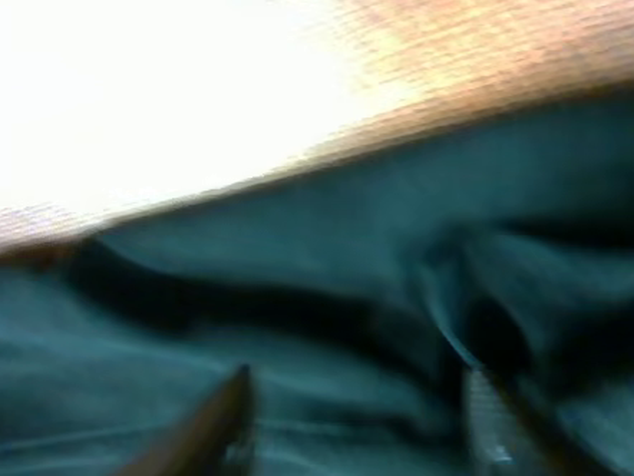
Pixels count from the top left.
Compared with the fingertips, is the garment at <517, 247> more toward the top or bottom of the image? The garment at <517, 247> is nearer the top of the image than the fingertips.
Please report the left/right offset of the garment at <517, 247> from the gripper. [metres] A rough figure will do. 0.04 metres to the right, approximately.
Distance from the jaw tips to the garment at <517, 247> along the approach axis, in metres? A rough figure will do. Around 0.04 metres to go.
